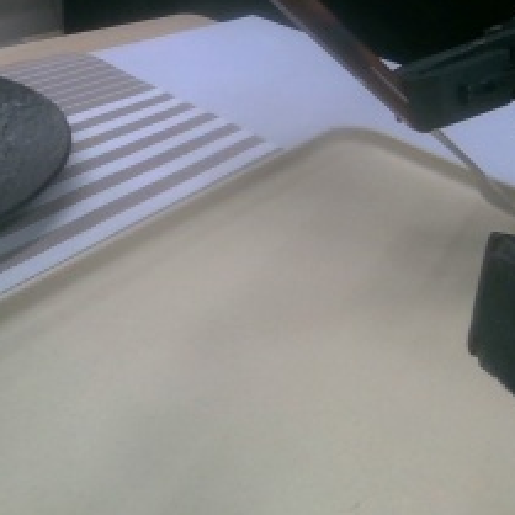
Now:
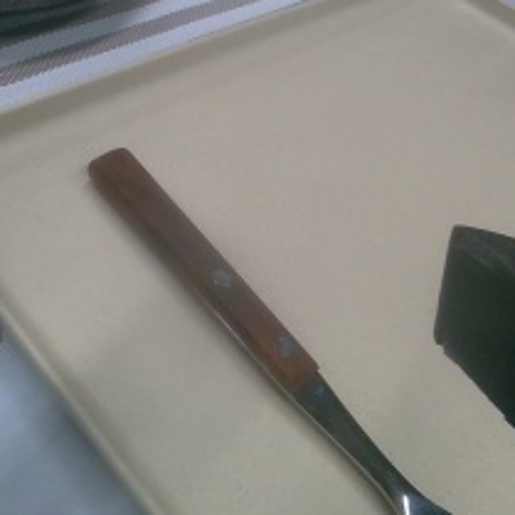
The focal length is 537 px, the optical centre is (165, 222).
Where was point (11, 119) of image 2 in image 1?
out of view
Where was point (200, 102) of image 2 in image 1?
[117, 300]
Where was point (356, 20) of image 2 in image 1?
[276, 187]
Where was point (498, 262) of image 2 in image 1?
on the gripper
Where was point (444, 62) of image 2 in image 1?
[366, 215]
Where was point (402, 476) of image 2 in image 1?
out of view
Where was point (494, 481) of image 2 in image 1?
out of view
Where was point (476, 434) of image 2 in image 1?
out of view
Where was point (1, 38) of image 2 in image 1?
out of view
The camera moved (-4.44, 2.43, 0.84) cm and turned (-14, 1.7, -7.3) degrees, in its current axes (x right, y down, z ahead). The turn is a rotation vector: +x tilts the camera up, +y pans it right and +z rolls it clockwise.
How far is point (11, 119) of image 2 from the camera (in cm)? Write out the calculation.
In image 1: out of view, so can't triangulate
Depth by eye ≈ 19.1 cm
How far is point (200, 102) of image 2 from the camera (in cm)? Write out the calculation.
In image 1: (117, 300)
Lens distortion: small
Without the rotation = (117, 300) rotated by (14, -1.7, 7.3) degrees = (100, 161)
Shift in x = 100 - 200 = -100 px
Pixels from centre = 100 - 165 = -65 px
Depth = (focal length × move right - pixels from centre × move ahead) / shift = (537 × (-4.44) - (-65) × 0.84) / (-100) = (-2384.28 - (-54.6)) / (-100) = -2329.68 / (-100) = 23.3 cm
